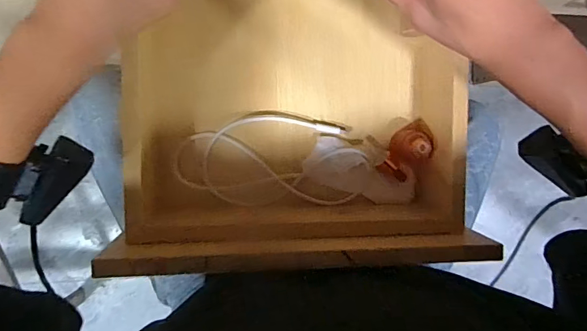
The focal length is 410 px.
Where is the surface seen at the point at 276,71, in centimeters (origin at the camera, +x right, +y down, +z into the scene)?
(-2.0, -11.1, 47.0)

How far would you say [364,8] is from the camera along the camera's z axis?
473mm

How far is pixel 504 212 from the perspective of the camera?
2.025 ft

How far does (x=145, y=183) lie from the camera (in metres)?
0.398

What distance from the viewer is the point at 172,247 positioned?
381 millimetres

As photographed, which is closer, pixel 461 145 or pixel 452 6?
pixel 452 6

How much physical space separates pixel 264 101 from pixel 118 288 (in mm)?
802

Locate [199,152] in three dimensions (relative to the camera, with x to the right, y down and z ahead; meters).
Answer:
(-0.108, -0.016, 0.467)

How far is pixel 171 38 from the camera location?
0.449 metres

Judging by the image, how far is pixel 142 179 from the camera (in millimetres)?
392

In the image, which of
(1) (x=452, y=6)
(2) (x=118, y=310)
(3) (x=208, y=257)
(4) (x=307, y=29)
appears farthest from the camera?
(2) (x=118, y=310)

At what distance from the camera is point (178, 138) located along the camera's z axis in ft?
1.509

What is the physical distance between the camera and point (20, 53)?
0.263 metres

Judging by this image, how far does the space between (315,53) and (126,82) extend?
0.212 metres

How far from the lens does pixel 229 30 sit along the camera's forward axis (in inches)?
18.13

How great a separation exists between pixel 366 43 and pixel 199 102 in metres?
0.210

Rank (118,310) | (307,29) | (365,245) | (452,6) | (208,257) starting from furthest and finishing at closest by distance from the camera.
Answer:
1. (118,310)
2. (307,29)
3. (365,245)
4. (208,257)
5. (452,6)

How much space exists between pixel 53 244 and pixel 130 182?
77.2 centimetres

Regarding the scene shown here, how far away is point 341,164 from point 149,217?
21.4cm

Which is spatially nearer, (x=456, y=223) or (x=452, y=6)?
(x=452, y=6)

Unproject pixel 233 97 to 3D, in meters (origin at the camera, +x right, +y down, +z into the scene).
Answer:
(-0.069, -0.079, 0.468)

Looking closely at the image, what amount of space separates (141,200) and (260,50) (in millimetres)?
212

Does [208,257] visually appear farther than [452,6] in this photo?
Yes
